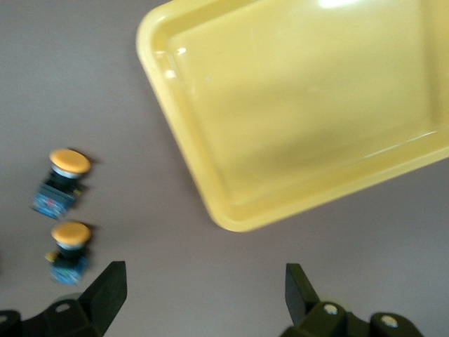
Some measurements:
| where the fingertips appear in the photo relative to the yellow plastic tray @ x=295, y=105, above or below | below |
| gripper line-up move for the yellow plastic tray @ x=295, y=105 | right by 9.5 centimetres and up by 11.6 centimetres |
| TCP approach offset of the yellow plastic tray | 17.2 centimetres |
